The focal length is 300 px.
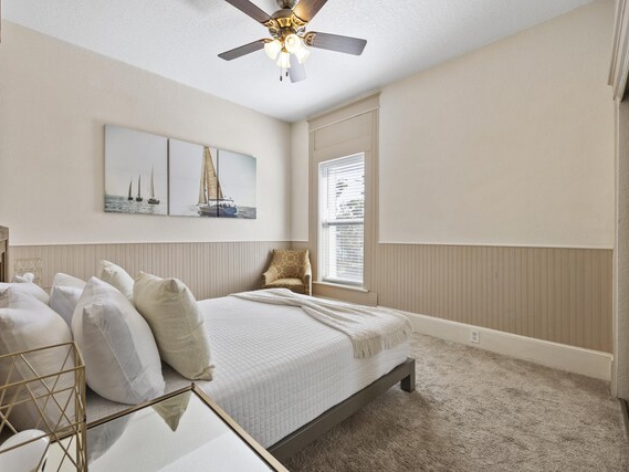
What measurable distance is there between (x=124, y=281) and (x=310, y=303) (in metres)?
1.21

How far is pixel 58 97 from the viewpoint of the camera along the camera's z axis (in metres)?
2.71

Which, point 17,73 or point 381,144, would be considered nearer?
point 17,73

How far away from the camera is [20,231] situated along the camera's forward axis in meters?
2.55

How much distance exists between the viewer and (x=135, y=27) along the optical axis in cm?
255

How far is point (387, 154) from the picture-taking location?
3.66 metres

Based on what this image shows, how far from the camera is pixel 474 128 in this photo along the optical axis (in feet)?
9.81

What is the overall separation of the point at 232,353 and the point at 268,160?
3.50 m

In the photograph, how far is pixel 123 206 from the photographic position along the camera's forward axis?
311 cm

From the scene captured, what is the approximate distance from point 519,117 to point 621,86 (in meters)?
0.81

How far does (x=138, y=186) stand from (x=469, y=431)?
350 centimetres

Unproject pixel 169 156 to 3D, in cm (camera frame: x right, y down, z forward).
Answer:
(-165, -91, 340)

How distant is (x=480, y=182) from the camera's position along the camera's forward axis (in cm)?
295

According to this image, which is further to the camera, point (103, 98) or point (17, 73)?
point (103, 98)

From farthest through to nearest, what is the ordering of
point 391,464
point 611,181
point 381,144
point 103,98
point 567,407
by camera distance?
point 381,144 → point 103,98 → point 611,181 → point 567,407 → point 391,464

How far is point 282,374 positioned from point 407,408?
1.00 meters

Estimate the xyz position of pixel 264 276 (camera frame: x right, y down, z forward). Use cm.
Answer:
(-68, 56, 412)

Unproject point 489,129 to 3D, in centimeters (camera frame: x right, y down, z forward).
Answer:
(163, -100, 290)

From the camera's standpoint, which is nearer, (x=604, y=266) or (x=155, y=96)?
(x=604, y=266)

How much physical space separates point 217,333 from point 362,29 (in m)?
2.71

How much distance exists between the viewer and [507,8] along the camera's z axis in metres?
2.46

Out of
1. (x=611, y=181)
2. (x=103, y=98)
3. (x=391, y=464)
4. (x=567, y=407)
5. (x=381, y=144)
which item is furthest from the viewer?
(x=381, y=144)

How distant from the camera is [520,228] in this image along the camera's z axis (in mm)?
2722
